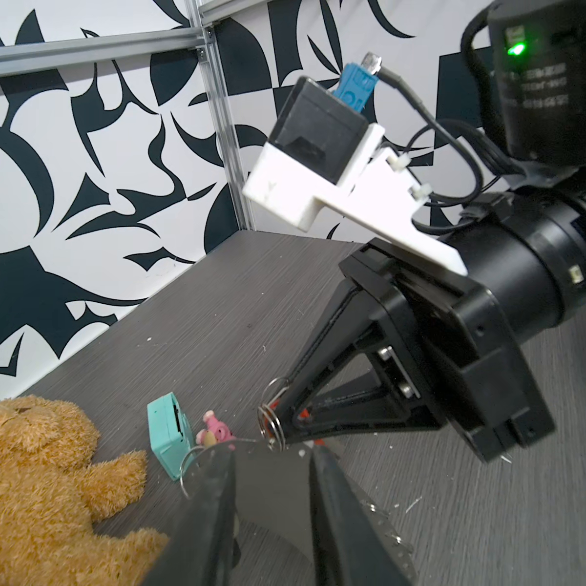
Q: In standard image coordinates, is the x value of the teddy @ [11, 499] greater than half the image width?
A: no
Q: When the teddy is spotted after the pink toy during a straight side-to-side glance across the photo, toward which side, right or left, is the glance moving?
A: left
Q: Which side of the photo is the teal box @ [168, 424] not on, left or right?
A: right
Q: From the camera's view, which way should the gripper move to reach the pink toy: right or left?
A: left
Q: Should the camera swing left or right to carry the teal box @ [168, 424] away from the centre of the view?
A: right
